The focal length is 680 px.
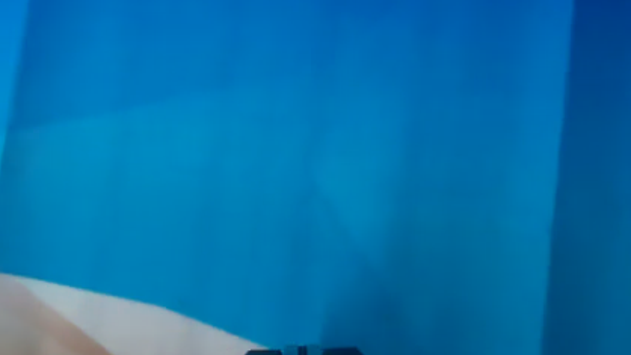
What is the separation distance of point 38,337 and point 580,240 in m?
0.22

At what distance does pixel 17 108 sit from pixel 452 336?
201 mm

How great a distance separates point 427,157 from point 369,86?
0.126 ft

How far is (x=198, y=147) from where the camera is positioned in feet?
0.92

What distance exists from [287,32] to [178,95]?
0.05 m

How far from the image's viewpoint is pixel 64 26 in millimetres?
281

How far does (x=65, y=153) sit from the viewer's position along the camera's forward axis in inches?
11.00

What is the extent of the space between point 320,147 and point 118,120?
0.08 m

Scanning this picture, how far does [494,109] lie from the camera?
28.3cm

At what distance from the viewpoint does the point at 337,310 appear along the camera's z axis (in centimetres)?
28.0

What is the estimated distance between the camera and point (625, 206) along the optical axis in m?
0.28

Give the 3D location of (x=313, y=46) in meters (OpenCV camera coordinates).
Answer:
(-0.001, -0.055, 0.282)

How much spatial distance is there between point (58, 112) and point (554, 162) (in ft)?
0.67

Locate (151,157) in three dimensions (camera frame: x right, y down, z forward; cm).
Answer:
(-6.7, -0.8, 28.0)

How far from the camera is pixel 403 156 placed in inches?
11.10

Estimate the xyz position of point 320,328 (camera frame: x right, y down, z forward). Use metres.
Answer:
(0.002, 0.062, 0.279)

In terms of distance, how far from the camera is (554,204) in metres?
0.28

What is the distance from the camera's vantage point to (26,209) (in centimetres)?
27.8
